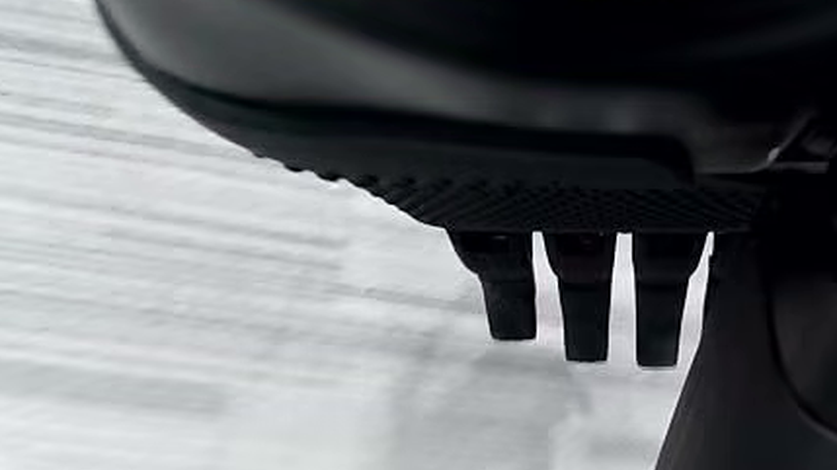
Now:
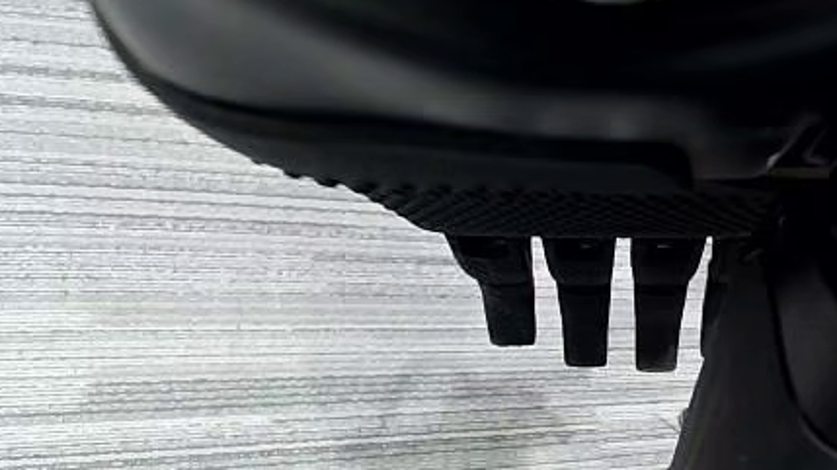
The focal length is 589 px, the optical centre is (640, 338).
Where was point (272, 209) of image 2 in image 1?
hidden
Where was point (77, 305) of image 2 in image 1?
hidden
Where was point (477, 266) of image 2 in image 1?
on the gripper
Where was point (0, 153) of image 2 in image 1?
hidden
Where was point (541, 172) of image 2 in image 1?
on the gripper
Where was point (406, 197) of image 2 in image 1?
on the gripper
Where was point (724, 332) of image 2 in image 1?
on the gripper
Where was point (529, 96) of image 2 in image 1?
on the gripper
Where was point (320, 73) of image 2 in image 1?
on the gripper
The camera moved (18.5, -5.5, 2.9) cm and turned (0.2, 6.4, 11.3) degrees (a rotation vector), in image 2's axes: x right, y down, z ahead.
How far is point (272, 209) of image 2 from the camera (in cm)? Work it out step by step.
Match in image 1: hidden, so can't triangulate
Depth ~ 55.2 cm
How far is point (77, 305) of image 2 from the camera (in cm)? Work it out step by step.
Match in image 1: hidden, so can't triangulate
Depth ~ 50.3 cm
